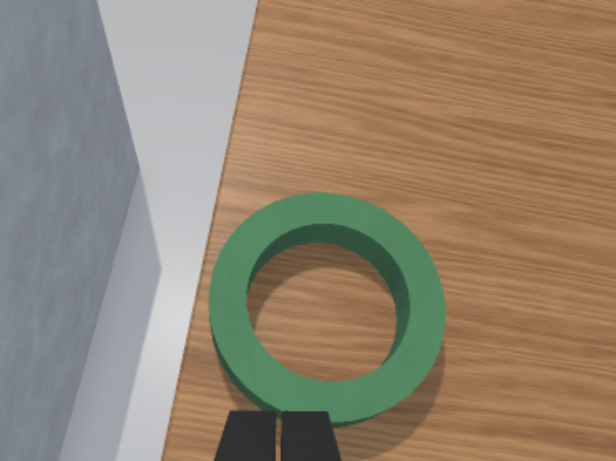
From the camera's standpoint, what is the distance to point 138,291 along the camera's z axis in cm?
116.6

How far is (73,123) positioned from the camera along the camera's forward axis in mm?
839

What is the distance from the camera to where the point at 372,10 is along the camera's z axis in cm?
38.3

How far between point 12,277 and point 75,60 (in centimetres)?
30.7

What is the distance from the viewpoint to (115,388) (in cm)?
108.3

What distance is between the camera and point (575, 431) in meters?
0.286

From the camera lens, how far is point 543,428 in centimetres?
28.4

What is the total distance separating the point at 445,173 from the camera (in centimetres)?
33.8

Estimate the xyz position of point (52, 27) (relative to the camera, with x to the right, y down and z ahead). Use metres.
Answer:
(-0.309, -0.245, 0.715)

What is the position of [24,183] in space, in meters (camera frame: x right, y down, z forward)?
(-0.339, -0.056, 0.704)

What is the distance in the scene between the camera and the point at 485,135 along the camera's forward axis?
0.353 metres

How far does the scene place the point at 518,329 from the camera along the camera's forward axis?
0.997 ft

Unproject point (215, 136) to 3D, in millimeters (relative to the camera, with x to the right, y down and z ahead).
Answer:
(-210, -211, 1336)
